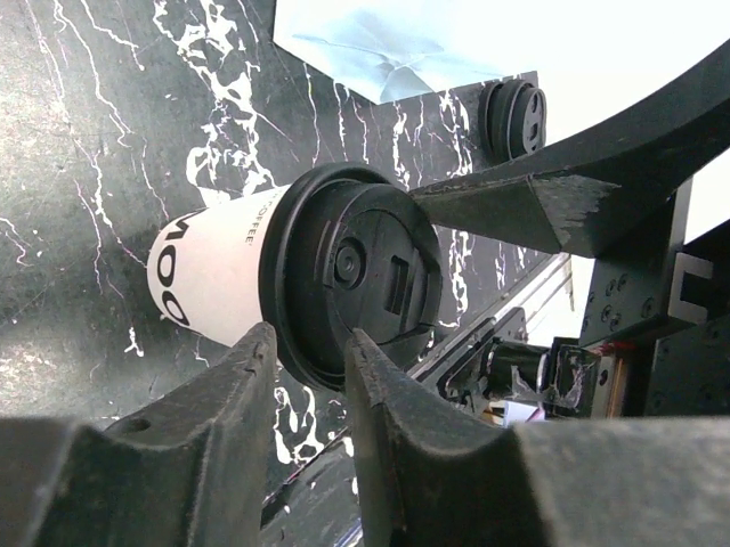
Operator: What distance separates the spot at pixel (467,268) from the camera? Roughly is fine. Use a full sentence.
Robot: The z-distance from the camera to the spot at pixel (467,268) is 51 cm.
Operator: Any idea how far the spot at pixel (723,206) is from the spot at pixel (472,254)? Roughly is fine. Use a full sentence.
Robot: In the real scene, the spot at pixel (723,206) and the spot at pixel (472,254) are separated by 32 cm, point to point.
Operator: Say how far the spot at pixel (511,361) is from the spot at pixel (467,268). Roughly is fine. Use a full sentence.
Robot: In the real scene, the spot at pixel (511,361) and the spot at pixel (467,268) are separated by 11 cm, point to point.
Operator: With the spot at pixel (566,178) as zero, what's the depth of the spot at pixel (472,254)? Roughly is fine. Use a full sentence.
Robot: Depth-wise, the spot at pixel (472,254) exceeds the spot at pixel (566,178) by 36 cm.
